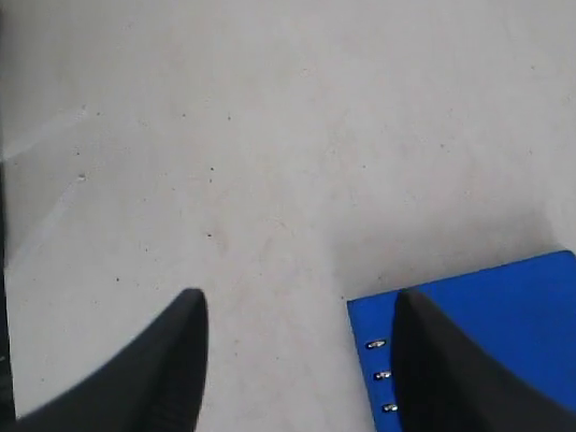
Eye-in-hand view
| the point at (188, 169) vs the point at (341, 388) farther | The point at (188, 169) |
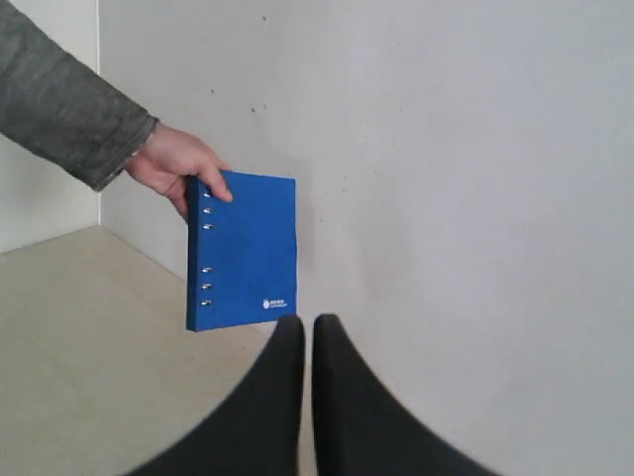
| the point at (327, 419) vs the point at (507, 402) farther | The point at (507, 402) |
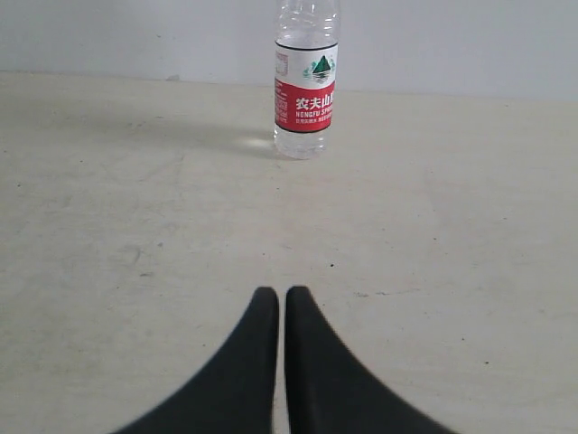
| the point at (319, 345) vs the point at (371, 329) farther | The point at (371, 329) |
